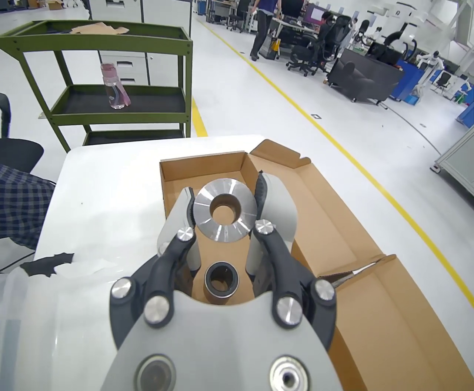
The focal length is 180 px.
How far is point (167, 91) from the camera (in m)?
1.076
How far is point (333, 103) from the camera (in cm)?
244.4
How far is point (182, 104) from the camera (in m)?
1.021
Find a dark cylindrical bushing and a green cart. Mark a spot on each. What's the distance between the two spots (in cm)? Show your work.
Dark cylindrical bushing: at (221, 280), depth ~ 30.0 cm
Green cart: at (121, 119), depth ~ 83.7 cm
Gap in the image plane ~ 71.3 cm
Depth gap = 83.7 - 30.0 = 53.7 cm
Total distance = sqrt(gap in the image plane**2 + depth gap**2) = sqrt(71.3**2 + 53.7**2) = 89.3 cm
